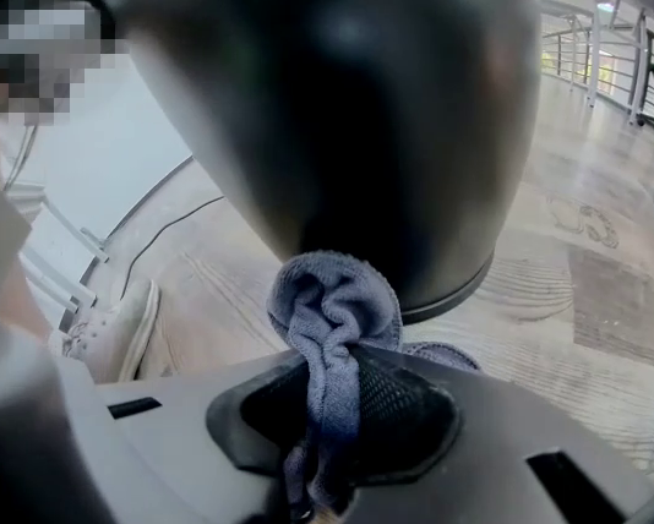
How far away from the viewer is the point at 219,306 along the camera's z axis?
8.07 inches

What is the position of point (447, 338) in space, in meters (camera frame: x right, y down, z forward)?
(0.084, 0.054, 0.110)

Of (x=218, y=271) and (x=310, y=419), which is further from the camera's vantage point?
(x=218, y=271)

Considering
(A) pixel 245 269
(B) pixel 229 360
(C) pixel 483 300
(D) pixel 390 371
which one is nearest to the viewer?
(D) pixel 390 371

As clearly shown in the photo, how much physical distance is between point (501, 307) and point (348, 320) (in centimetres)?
11.9

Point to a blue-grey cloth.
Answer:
(328, 306)

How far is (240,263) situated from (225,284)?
0.034 metres

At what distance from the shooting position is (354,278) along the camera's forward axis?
0.310ft

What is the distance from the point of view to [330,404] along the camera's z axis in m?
0.079

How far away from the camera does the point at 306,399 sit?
8.4cm

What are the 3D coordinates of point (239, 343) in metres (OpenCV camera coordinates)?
(-0.086, 0.080, 0.166)

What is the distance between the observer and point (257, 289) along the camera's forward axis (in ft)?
0.659

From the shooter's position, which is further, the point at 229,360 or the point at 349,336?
the point at 229,360

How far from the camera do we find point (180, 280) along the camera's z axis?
0.274 m

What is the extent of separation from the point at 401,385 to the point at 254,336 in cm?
14.6

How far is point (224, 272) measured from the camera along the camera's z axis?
24.1 cm

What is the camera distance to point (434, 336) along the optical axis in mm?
115

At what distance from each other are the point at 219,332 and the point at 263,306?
61mm
